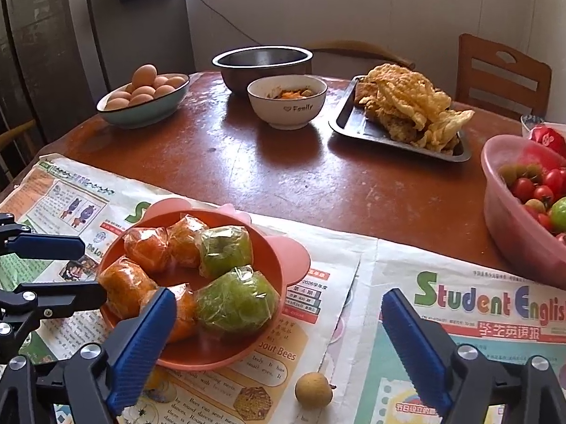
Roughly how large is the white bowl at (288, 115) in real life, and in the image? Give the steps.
Actual size: about 10.0 cm
Opposite edges: (250, 102), (324, 102)
Apparent size = 324 - 250 = 74 px
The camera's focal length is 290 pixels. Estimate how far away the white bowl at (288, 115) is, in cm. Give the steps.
Distance from the camera = focal length * actual size / apparent size = 290 * 10.0 / 74 = 39.2 cm
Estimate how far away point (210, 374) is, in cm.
17.2
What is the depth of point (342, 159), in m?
0.346
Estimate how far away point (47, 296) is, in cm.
11.3
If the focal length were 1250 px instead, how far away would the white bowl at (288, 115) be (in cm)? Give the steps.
Distance from the camera = focal length * actual size / apparent size = 1250 * 10.0 / 74 = 168.9 cm
